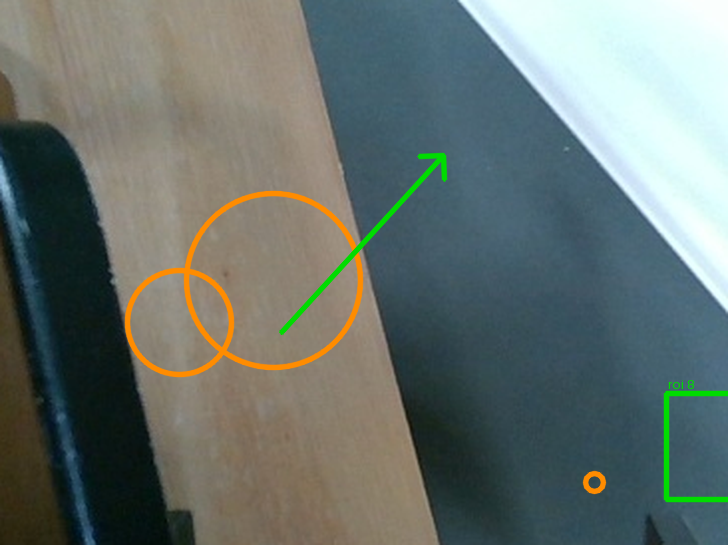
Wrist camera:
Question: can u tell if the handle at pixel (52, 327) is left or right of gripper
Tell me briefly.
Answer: Left for the handle at pixel (52, 327).

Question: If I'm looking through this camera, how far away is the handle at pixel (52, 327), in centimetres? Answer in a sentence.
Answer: I'd estimate 10.1 centimeters.

